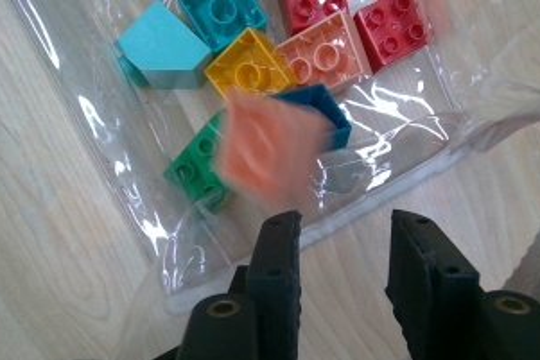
Which way, left or right, should you tell someone standing in front of the camera and facing it to turn so the plain teal brick near 162,49 is straight ahead?

Right

Seen from the camera, does reaching the green brick near 192,169 from its left put the hand between the red brick near 395,31 and the green brick near 192,169?

No

If tape were laid horizontally from the left edge of the picture, which would it reach using less tape, the yellow brick near 246,68 or the plain teal brick near 162,49?

The plain teal brick

